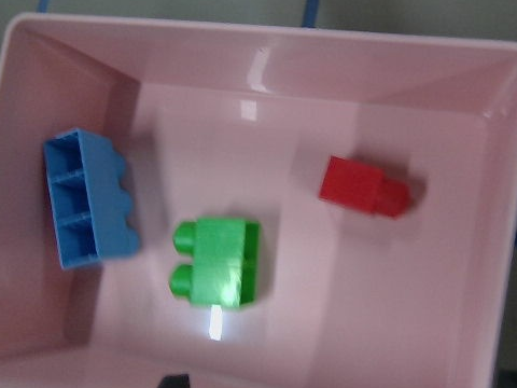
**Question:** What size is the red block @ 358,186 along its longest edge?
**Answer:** 63mm

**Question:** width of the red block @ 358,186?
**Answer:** 30mm

